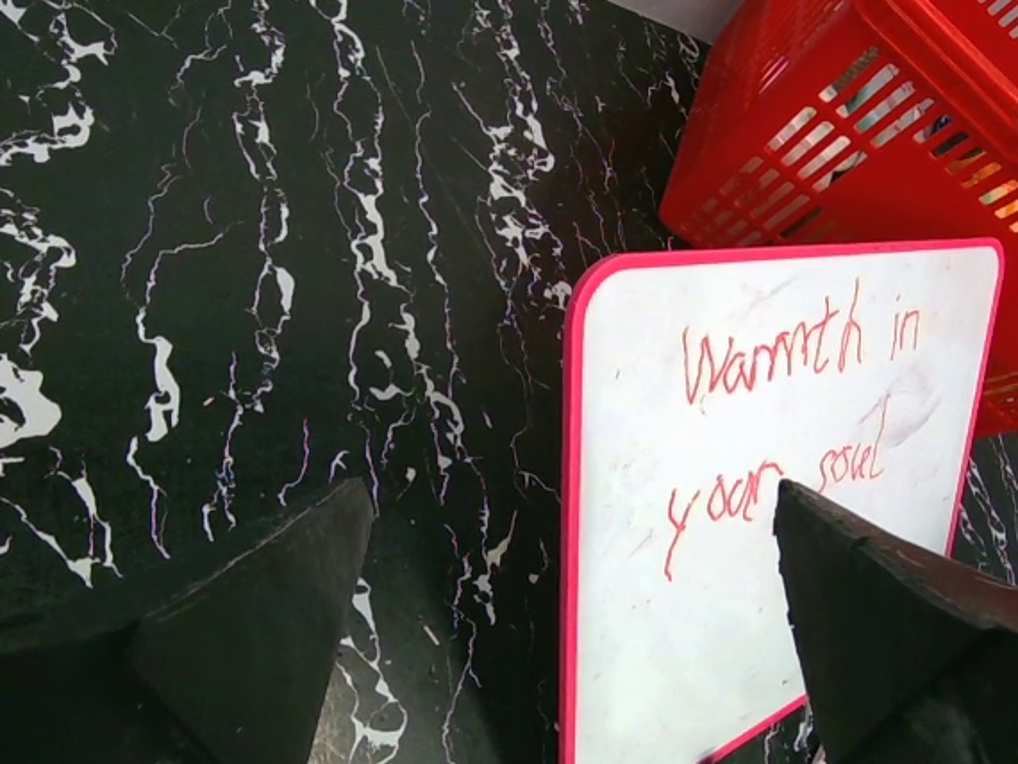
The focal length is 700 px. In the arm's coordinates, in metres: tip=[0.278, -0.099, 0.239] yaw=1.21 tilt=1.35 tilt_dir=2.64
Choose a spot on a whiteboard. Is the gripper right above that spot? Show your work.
Whiteboard: pixel (727, 373)
Where the gripper would land: (318, 620)
Offset right in the picture ≈ 0.128 m
Offset up in the picture ≈ 0.100 m
Picture right, in the arm's axes = (cos(yaw), sin(yaw)) = (cos(1.21), sin(1.21)) = (0.353, 0.936)
Picture up, in the arm's axes = (-sin(yaw), cos(yaw)) = (-0.936, 0.353)
Move = offset right × picture right + offset up × picture up = 0.128 × (0.353, 0.936) + 0.100 × (-0.936, 0.353) = (-0.048, 0.155) m
Goal = tip + move = (0.278, -0.099) + (-0.048, 0.155) = (0.230, 0.056) m
Distance to move = √((-0.048)² + 0.155²) = 0.162 m
Lined up (within 0.02 m)? 0.162 ≥ 0.02, so no
